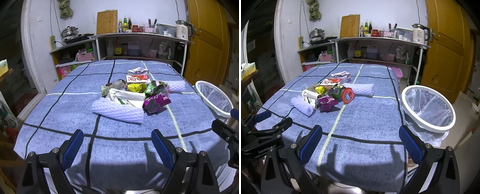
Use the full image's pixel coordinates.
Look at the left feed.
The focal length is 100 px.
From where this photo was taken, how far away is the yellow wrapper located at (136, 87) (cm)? 23.9
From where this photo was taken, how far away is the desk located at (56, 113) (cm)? 22.0
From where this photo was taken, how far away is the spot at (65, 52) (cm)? 115.2
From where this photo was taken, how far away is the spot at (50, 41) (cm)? 93.1
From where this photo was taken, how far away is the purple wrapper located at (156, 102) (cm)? 18.5
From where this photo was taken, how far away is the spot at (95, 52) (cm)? 100.7
